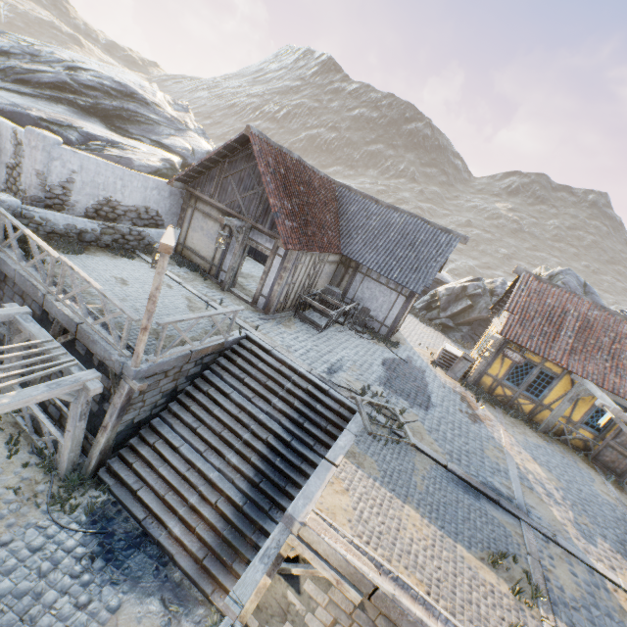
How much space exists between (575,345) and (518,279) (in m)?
3.83

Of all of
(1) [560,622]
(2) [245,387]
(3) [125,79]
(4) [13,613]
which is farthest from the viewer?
(3) [125,79]

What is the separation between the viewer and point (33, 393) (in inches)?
225

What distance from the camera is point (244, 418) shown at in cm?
884

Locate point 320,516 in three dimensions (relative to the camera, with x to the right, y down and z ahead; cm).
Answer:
(13, 370, 570)

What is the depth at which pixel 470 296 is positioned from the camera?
23156 mm

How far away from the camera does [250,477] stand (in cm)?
798

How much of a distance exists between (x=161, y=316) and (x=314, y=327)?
6051 millimetres

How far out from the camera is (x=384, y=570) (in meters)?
5.25

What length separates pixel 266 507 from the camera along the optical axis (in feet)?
24.9

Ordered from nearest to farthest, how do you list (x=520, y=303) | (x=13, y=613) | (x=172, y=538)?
1. (x=13, y=613)
2. (x=172, y=538)
3. (x=520, y=303)

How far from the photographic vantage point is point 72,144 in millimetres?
16266

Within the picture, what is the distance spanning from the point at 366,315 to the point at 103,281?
11179mm

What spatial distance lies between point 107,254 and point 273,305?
20.9 feet

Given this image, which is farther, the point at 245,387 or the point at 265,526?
the point at 245,387

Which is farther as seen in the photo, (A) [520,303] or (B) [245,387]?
(A) [520,303]

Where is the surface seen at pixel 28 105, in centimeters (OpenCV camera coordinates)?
(-1488, -1088, 1639)

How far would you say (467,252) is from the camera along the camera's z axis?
217ft

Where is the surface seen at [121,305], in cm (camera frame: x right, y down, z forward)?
(-422, -18, 691)

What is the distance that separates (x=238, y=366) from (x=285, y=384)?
1.63 m

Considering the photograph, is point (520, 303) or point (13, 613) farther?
point (520, 303)

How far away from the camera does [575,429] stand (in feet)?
44.0

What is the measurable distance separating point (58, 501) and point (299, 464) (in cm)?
543
